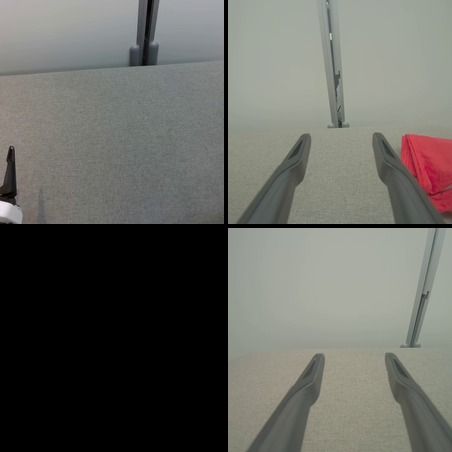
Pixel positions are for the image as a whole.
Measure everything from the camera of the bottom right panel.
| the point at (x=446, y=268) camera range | 62.6 cm |
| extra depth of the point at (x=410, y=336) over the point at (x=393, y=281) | 11.4 cm |
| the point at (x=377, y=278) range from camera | 64.6 cm |
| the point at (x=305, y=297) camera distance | 68.2 cm |
